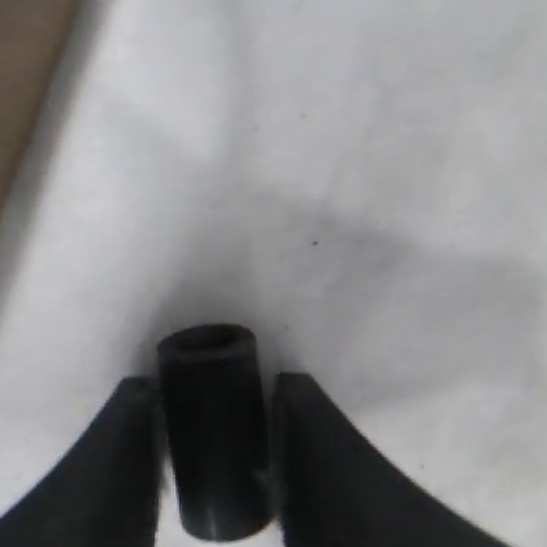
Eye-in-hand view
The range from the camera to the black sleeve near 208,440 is 107 mm.
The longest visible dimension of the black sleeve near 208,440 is 37 mm.
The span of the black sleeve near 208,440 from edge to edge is 17 mm.
